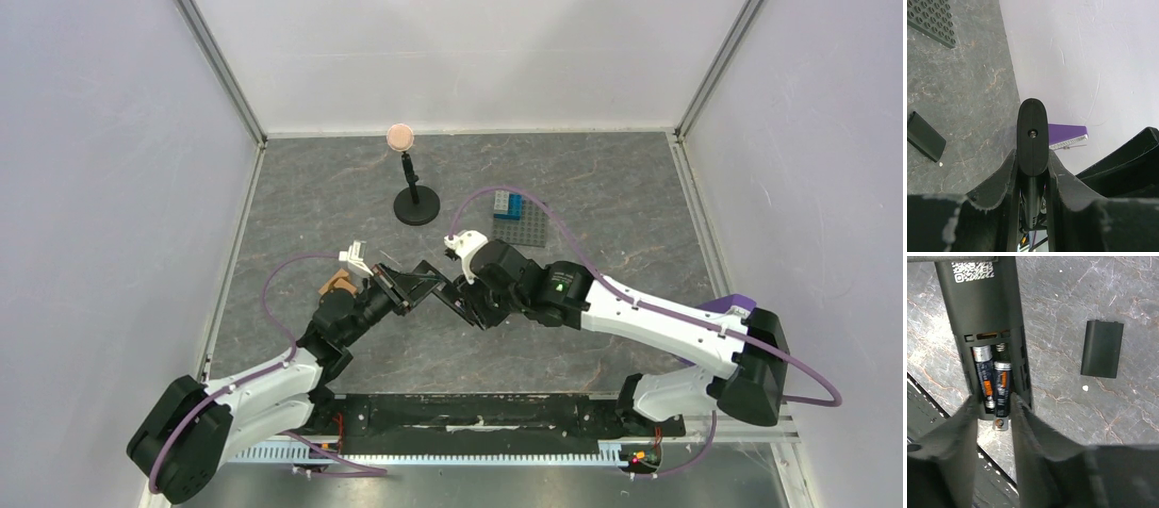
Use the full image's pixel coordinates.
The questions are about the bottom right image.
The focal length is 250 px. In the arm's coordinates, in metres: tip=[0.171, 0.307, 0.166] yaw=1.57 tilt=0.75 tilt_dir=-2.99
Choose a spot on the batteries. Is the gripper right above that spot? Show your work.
Batteries: at (1002, 388)
Going straight down, the gripper lands at: (995, 399)
Offset right in the picture ~ 0.005 m
Offset up in the picture ~ 0.008 m
Picture right, in the arm's axes = (cos(yaw), sin(yaw)) = (cos(1.57), sin(1.57)) = (0.001, 1.000)
Picture up, in the arm's axes = (-sin(yaw), cos(yaw)) = (-1.000, 0.001)
Move = offset right * picture right + offset up * picture up = 0.005 * (0.001, 1.000) + 0.008 * (-1.000, 0.001) = (-0.008, 0.005) m
Target = tip + move = (0.171, 0.307) + (-0.008, 0.005) = (0.163, 0.312) m
Length of the move = sqrt((-0.008)**2 + 0.005**2) = 0.009 m
Lined up (within 0.02 m)? 0.009 < 0.02, so yes
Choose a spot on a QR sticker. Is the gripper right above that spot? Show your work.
QR sticker: at (971, 271)
Going straight down, the gripper lands at: (995, 399)
Offset right in the picture ~ -0.007 m
Offset up in the picture ~ 0.068 m
Picture right, in the arm's axes = (cos(yaw), sin(yaw)) = (cos(1.57), sin(1.57)) = (0.001, 1.000)
Picture up, in the arm's axes = (-sin(yaw), cos(yaw)) = (-1.000, 0.001)
Move = offset right * picture right + offset up * picture up = -0.007 * (0.001, 1.000) + 0.068 * (-1.000, 0.001) = (-0.068, -0.007) m
Target = tip + move = (0.171, 0.307) + (-0.068, -0.007) = (0.103, 0.300) m
Length of the move = sqrt((-0.068)**2 + (-0.007)**2) = 0.068 m
Lined up (within 0.02 m)? 0.068 >= 0.02, so no
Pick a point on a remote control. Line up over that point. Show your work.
Remote control: at (981, 307)
Going straight down, the gripper lands at: (995, 399)
Offset right in the picture ~ -0.003 m
Offset up in the picture ~ 0.052 m
Picture right, in the arm's axes = (cos(yaw), sin(yaw)) = (cos(1.57), sin(1.57)) = (0.001, 1.000)
Picture up, in the arm's axes = (-sin(yaw), cos(yaw)) = (-1.000, 0.001)
Move = offset right * picture right + offset up * picture up = -0.003 * (0.001, 1.000) + 0.052 * (-1.000, 0.001) = (-0.052, -0.003) m
Target = tip + move = (0.171, 0.307) + (-0.052, -0.003) = (0.119, 0.304) m
Length of the move = sqrt((-0.052)**2 + (-0.003)**2) = 0.052 m
Already lined up (within 0.02 m)? 0.052 >= 0.02, so no
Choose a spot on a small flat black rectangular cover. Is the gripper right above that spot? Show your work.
Small flat black rectangular cover: at (1101, 349)
Going straight down, the gripper lands at: (995, 399)
Offset right in the picture ~ 0.098 m
Offset up in the picture ~ 0.022 m
Picture right, in the arm's axes = (cos(yaw), sin(yaw)) = (cos(1.57), sin(1.57)) = (0.001, 1.000)
Picture up, in the arm's axes = (-sin(yaw), cos(yaw)) = (-1.000, 0.001)
Move = offset right * picture right + offset up * picture up = 0.098 * (0.001, 1.000) + 0.022 * (-1.000, 0.001) = (-0.022, 0.098) m
Target = tip + move = (0.171, 0.307) + (-0.022, 0.098) = (0.149, 0.405) m
Length of the move = sqrt((-0.022)**2 + 0.098**2) = 0.100 m
Lined up (within 0.02 m)? 0.100 >= 0.02, so no
